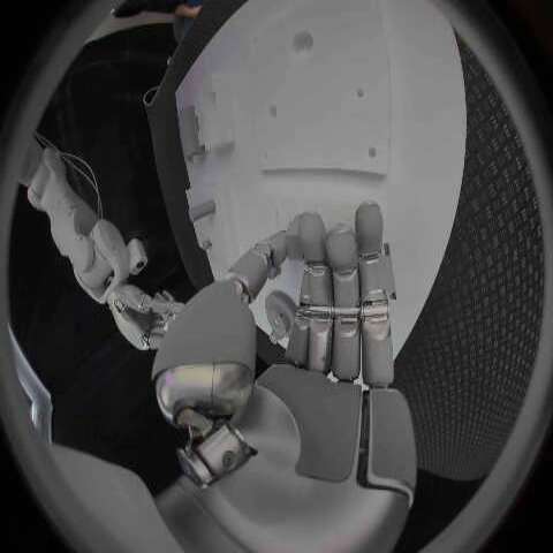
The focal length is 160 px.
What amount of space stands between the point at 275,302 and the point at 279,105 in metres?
0.173

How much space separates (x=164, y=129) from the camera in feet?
0.910

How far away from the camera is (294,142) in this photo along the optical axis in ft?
0.341

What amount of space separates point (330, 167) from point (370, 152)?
2.9 centimetres

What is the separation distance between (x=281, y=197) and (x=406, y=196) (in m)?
0.101

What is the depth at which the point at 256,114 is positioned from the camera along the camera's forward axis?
0.373 feet

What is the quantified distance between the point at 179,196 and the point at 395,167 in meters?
0.448

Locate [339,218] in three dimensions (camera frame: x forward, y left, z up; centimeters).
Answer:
(10.9, -4.5, 3.6)

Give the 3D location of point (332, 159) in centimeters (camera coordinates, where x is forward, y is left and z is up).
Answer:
(9.2, -3.7, 6.5)

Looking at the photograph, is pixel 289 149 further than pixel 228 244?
No

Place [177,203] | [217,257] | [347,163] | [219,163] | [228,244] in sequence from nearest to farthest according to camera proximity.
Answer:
1. [347,163]
2. [219,163]
3. [228,244]
4. [217,257]
5. [177,203]

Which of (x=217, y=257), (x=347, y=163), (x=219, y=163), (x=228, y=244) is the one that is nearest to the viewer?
(x=347, y=163)

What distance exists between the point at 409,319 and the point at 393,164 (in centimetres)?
10.3

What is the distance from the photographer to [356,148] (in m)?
0.080

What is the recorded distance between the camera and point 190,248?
424mm

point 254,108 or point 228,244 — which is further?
point 228,244

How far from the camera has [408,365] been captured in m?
0.121

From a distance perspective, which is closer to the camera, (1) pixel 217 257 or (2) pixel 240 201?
(2) pixel 240 201

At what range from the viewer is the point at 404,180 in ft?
0.245

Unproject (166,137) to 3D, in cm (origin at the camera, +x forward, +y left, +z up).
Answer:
(28.2, 29.5, 29.4)

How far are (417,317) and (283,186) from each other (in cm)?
15.3

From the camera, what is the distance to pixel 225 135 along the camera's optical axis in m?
0.139

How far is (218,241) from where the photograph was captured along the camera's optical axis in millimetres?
243
